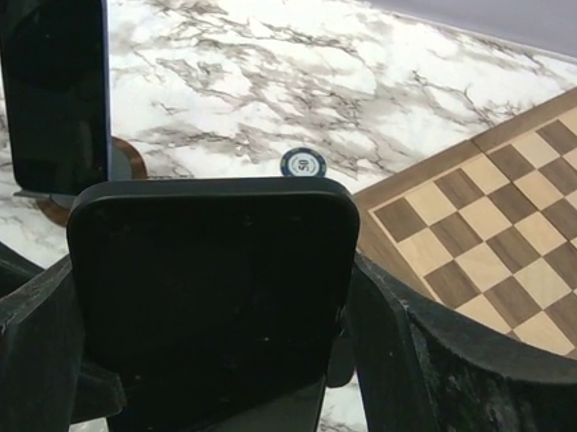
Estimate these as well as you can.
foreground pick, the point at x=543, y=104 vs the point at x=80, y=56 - the point at x=80, y=56
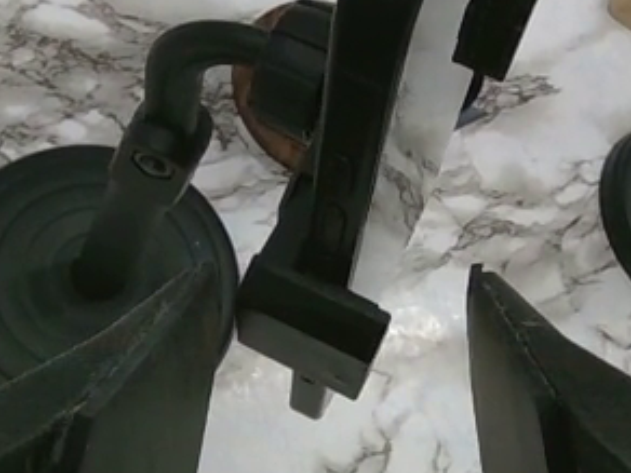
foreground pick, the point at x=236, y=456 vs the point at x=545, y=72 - the point at x=236, y=456
